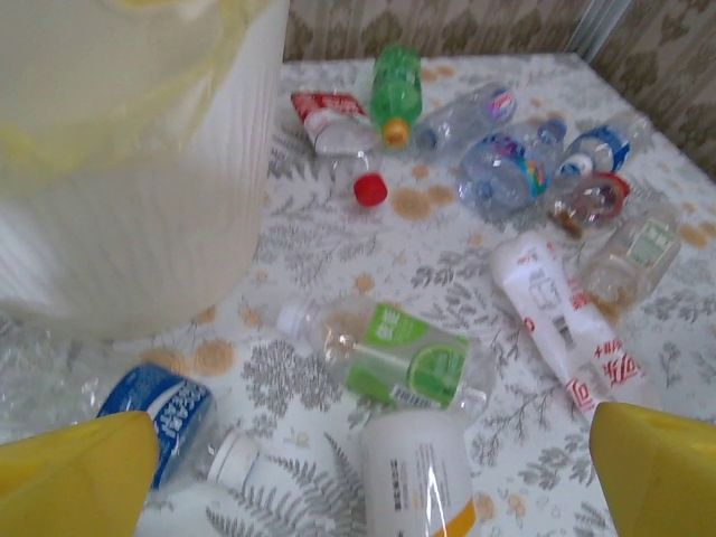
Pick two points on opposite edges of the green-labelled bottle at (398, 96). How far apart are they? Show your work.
Real size ≈ 5.7 cm
Endpoints: (371, 96), (421, 96)
Size in pixels = 421 − 371 = 50 px
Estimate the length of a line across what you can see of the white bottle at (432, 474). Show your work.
Real size ≈ 6.6 cm
Endpoints: (363, 480), (470, 471)
Size in pixels = √((470 − 363)² + (480 − 471)²) = 107 px
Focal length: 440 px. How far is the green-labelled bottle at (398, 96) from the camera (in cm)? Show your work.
Distance = focal length × real size / size in pixels = 440 × 5.7 / 50 = 50.2 cm
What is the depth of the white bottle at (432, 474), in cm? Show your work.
Distance = focal length × real size / size in pixels = 440 × 6.6 / 107 = 27.1 cm
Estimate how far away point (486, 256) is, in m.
0.447
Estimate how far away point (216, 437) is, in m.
0.263
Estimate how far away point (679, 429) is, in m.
0.077
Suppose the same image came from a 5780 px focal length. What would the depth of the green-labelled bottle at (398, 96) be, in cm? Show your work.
Distance = focal length × real size / size in pixels = 5780 × 5.7 / 50 = 658.9 cm
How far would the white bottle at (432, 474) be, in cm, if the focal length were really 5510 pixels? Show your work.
Distance = focal length × real size / size in pixels = 5510 × 6.6 / 107 = 339.9 cm
